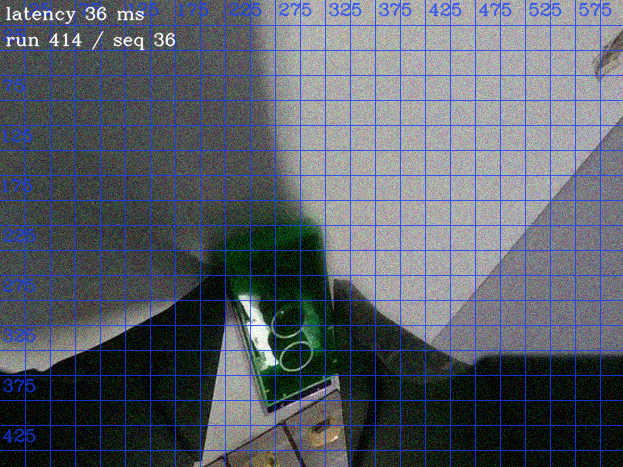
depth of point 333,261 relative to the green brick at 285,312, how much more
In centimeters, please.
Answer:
by 4.6cm
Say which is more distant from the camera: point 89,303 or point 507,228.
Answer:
It would be point 507,228.
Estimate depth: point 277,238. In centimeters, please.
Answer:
Estimated at 12.8cm.
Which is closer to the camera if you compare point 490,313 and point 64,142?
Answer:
Point 64,142, I think.
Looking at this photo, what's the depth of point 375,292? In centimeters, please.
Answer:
The camera is 25.9cm from point 375,292.
